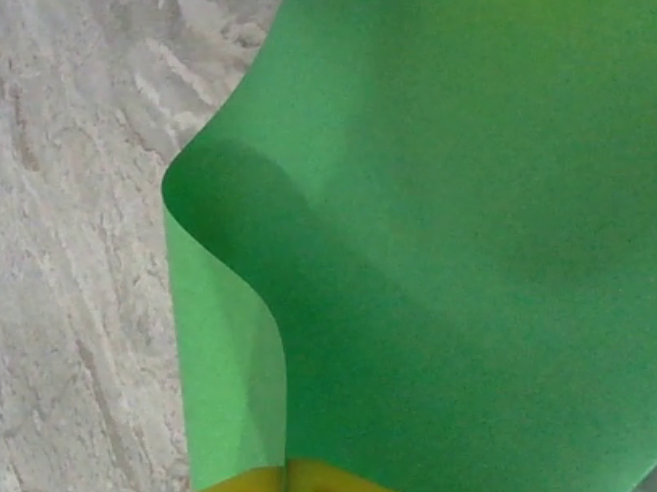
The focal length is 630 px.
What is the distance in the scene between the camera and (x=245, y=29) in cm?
13.2

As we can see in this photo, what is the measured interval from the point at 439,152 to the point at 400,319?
0.087 feet

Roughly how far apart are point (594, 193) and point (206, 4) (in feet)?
0.316

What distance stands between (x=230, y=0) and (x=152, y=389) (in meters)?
0.091

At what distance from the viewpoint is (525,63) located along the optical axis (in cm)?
8.9

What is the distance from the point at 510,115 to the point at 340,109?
30mm

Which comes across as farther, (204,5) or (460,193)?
(204,5)

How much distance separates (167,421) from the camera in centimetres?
14.4

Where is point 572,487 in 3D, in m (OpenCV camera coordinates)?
(0.032, 0.031, 0.084)

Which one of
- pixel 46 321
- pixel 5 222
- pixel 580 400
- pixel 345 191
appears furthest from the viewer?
pixel 5 222

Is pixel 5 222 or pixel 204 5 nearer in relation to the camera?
pixel 204 5

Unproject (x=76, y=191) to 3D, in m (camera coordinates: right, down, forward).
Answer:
(-0.072, -0.015, 0.175)

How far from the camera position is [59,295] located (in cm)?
18.0

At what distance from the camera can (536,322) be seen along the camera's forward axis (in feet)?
0.285

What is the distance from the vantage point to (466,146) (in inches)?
3.69

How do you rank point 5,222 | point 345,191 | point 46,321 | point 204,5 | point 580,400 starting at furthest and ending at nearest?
point 5,222 > point 46,321 > point 204,5 > point 345,191 > point 580,400

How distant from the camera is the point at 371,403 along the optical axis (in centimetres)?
10.4

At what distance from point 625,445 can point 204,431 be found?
79 millimetres

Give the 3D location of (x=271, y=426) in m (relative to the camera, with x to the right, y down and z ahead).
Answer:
(-0.010, 0.032, 0.111)

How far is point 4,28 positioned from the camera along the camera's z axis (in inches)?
8.40

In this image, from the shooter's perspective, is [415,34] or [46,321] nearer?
[415,34]

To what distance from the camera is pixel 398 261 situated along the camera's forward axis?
0.101 m
